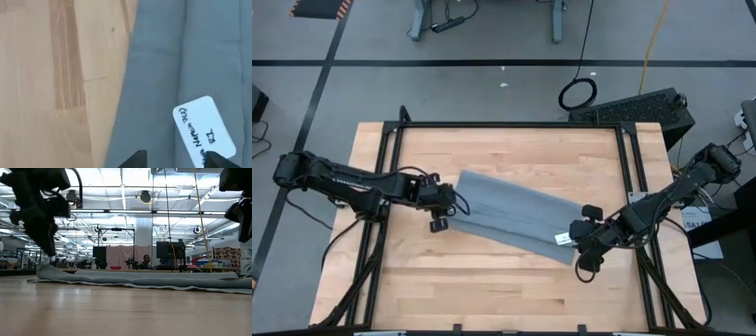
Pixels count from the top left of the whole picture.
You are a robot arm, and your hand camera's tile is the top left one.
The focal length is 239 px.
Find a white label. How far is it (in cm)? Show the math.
Location: (204, 132)
Opposite edges: (182, 141), (224, 122)
Size in the image = sqrt((224 - 182)^2 + (141 - 122)^2) = 46 px
True size: about 3.7 cm
Depth = focal length * true size / size in the image = 239 * 3.7 / 46 = 19.2 cm
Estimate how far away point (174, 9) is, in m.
0.21
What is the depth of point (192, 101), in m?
0.20
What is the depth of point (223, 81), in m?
0.20
